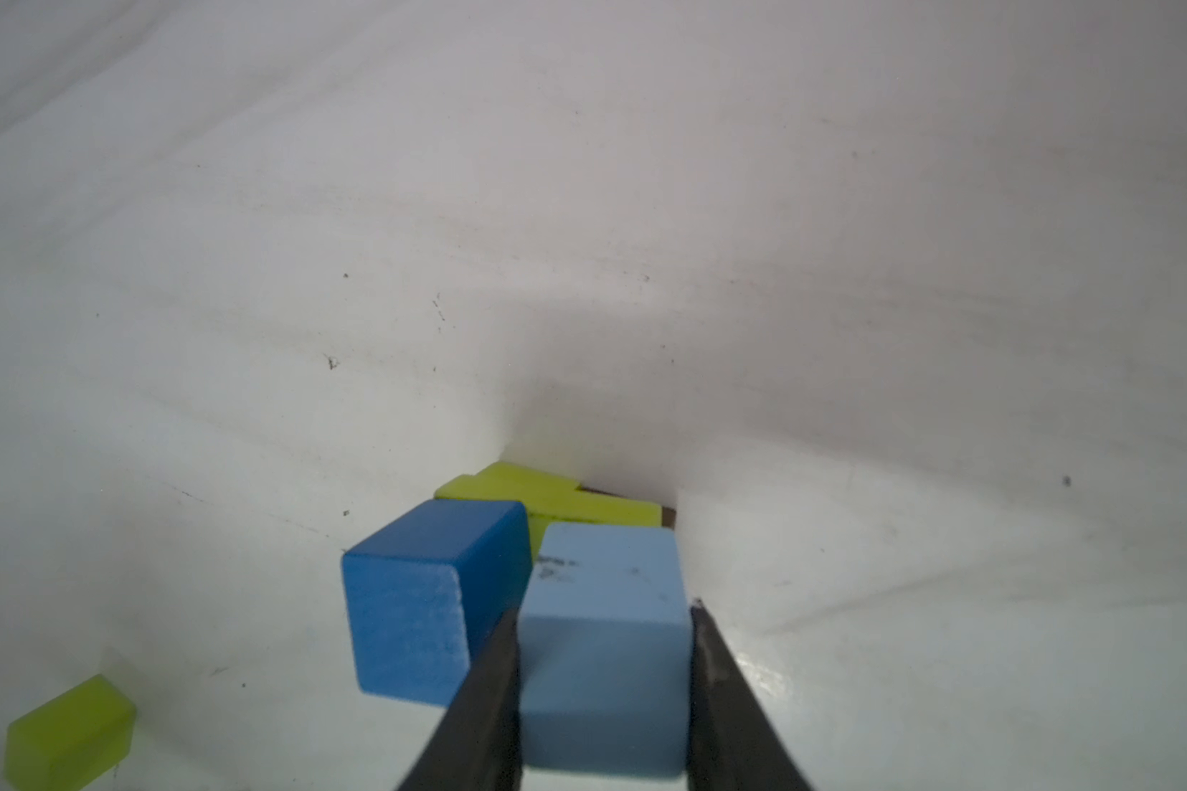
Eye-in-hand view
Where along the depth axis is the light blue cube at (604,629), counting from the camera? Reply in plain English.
It's about 8.0 cm away.
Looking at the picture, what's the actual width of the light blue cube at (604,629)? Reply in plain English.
2.8 cm wide.
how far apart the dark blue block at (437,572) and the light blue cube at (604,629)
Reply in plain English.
Straight line: 3.7 cm.
